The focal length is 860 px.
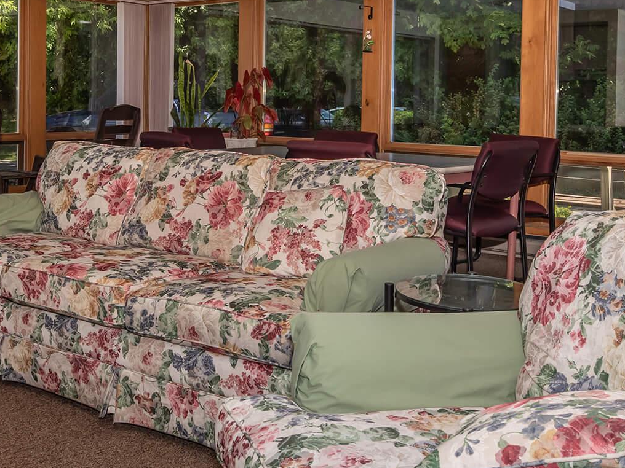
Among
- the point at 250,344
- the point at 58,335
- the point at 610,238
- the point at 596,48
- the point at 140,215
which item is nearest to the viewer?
the point at 610,238

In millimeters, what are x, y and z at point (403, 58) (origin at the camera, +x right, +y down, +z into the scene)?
(747, -1466, 7158)

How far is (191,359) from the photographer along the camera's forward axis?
9.39 feet

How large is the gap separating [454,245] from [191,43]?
14.6 feet

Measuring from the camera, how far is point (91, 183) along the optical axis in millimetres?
4019

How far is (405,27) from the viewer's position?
23.3ft

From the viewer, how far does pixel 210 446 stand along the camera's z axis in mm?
2864

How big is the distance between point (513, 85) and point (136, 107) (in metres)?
3.35

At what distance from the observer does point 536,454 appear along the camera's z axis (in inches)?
51.2

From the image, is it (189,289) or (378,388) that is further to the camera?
(189,289)

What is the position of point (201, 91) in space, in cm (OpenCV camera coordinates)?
(-111, -141, 842)

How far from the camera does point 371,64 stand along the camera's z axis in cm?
730

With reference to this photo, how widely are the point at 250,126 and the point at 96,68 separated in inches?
92.9

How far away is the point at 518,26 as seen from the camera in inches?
256

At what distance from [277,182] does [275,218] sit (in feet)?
0.65

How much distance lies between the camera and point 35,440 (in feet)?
9.49

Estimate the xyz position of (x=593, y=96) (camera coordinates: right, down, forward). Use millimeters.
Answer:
(2003, -993, 6274)

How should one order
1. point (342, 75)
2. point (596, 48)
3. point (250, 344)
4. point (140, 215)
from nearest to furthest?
point (250, 344) < point (140, 215) < point (596, 48) < point (342, 75)

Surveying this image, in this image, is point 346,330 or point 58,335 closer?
point 346,330

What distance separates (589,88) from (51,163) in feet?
12.9

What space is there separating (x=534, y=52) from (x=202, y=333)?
4.47 m

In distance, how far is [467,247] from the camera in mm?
4623
